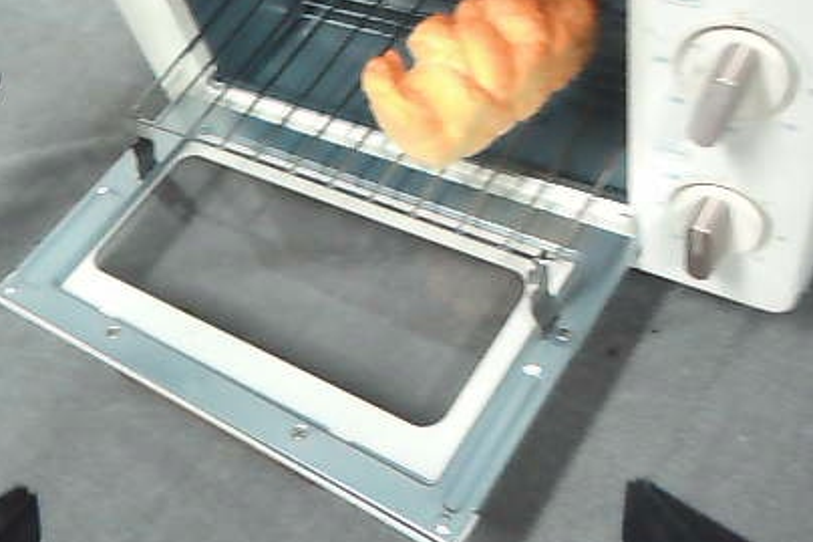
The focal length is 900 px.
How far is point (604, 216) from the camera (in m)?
0.401
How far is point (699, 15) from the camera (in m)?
0.284
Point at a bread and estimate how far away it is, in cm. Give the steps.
Location: (488, 57)
Edge pixels: (453, 11), (528, 120)
Size in the image = √((528 − 453)² + (120 − 11)²) = 132 px
Real size ≈ 5.7 cm
Distance from the camera = focal length × real size / size in the image = 900 × 5.7 / 132 = 38.9 cm
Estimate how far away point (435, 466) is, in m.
0.367
